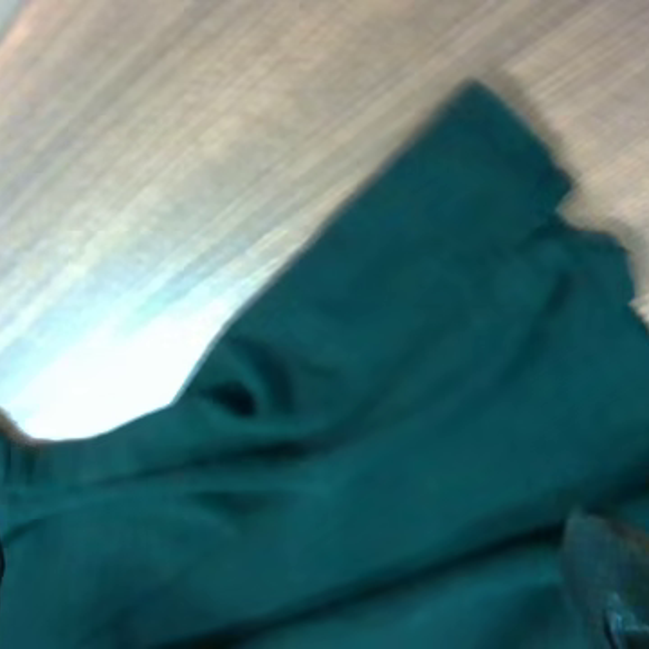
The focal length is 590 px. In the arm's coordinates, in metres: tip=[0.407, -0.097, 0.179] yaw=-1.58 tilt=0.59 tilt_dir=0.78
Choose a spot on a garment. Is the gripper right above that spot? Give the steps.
Garment: at (440, 397)
Going straight down, the gripper lands at: (475, 391)
Error right in the image: about -0.016 m
Error up in the image: about -0.003 m
Image right, in the arm's axes = (cos(yaw), sin(yaw)) = (cos(-1.58), sin(-1.58)) = (-0.009, -1.000)
Image up, in the arm's axes = (-sin(yaw), cos(yaw)) = (1.000, -0.009)
Move = error right * image right + error up * image up = -0.016 * (-0.009, -1.000) + (-0.003) * (1.000, -0.009) = (-0.003, 0.016) m
Target = tip + move = (0.407, -0.097) + (-0.003, 0.016) = (0.404, -0.081) m
Distance to move = sqrt((-0.003)^2 + 0.016^2) = 0.016 m
Lined up (within 0.02 m)? 0.016 < 0.02, so yes
